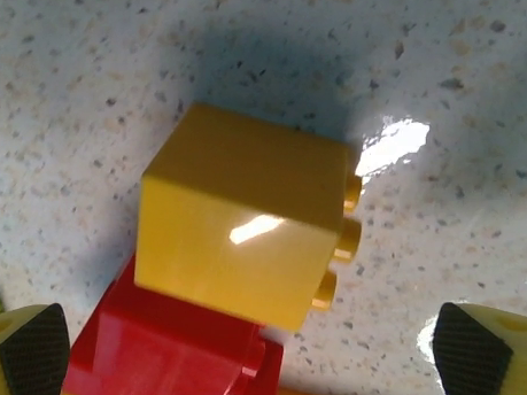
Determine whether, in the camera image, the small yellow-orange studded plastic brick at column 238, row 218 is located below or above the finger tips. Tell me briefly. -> The small yellow-orange studded plastic brick at column 238, row 218 appears above the finger tips in the camera image.
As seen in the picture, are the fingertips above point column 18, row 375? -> Yes.
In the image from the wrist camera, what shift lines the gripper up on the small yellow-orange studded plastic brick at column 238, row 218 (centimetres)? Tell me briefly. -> Go 0.2 centimetres to the left and 2.5 centimetres up.
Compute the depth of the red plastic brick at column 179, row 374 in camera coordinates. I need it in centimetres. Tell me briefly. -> It's about 11.8 centimetres away.
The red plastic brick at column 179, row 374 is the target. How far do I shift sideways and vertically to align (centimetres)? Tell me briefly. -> I'd say 1.8 centimetres to the left and 3.1 centimetres down.
